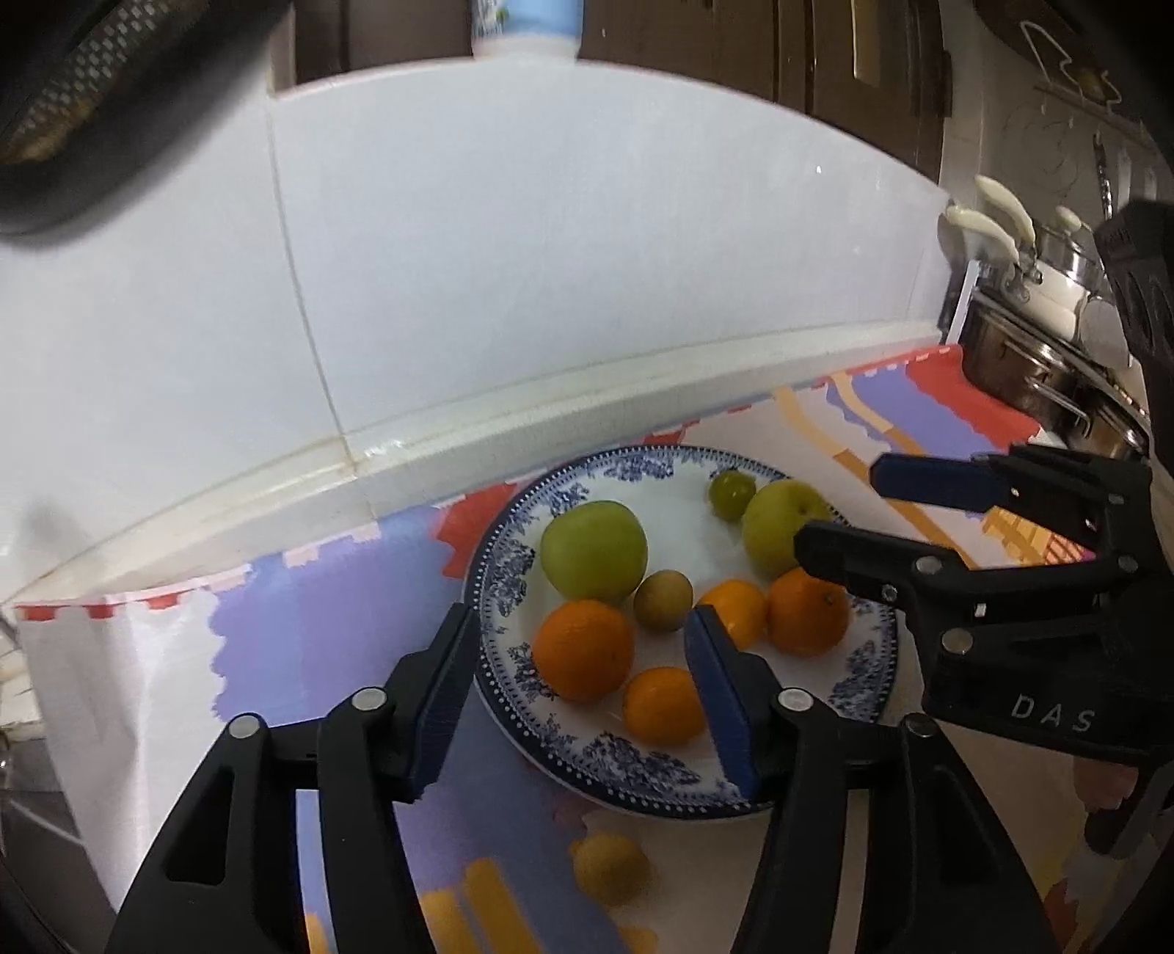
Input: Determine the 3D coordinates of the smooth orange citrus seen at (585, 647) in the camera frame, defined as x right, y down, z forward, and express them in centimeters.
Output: (0.1, 5.5, 16.1)
